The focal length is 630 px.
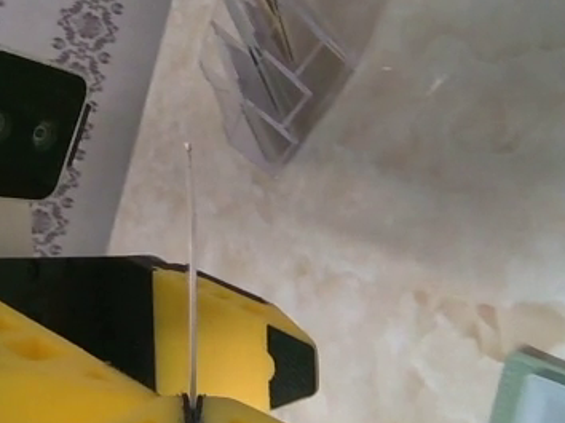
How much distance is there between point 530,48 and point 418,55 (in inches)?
2.63

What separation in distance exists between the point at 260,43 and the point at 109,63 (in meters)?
0.421

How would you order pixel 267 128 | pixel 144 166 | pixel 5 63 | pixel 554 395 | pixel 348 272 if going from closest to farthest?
1. pixel 5 63
2. pixel 554 395
3. pixel 348 272
4. pixel 267 128
5. pixel 144 166

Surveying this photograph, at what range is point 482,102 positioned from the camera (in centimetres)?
29.4

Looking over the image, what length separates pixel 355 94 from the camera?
0.373m

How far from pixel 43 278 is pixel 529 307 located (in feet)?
0.595

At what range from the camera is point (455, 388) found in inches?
10.89

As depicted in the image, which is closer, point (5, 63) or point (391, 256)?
point (5, 63)

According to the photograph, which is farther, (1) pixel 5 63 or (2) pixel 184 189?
(2) pixel 184 189

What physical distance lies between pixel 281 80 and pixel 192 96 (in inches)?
8.68

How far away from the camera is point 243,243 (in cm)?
44.6

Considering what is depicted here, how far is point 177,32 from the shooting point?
0.641 m

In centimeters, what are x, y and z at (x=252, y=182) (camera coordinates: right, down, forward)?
(-2.2, -2.1, 45.0)

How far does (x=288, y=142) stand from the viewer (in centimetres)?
40.6

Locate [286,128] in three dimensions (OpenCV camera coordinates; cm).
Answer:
(0.2, -5.2, 39.7)

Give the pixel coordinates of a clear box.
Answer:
(275, 61)

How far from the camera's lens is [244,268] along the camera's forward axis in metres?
0.437

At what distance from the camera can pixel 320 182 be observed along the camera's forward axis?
38.4 cm
